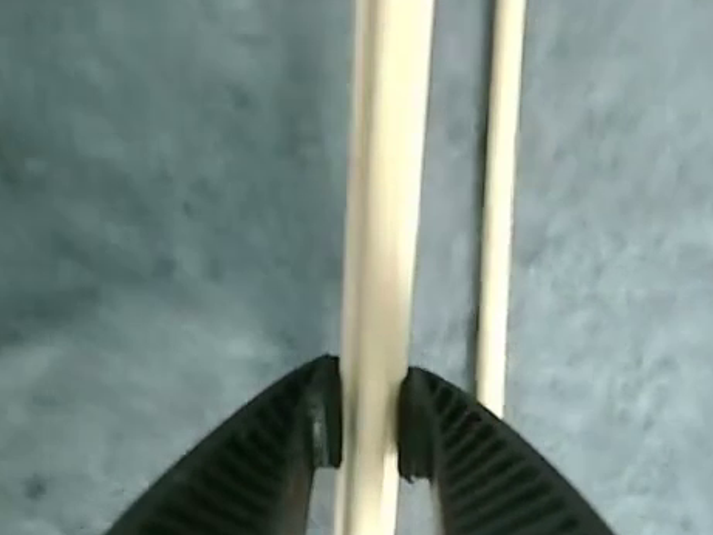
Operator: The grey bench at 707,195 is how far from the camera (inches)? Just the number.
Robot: 5.7
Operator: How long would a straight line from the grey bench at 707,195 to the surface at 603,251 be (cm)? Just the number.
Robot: 2.5
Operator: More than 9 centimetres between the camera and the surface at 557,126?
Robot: yes
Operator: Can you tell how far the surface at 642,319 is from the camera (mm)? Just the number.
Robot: 149
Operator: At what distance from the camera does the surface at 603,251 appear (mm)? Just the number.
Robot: 148
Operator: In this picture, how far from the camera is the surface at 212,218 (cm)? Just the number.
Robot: 15.1
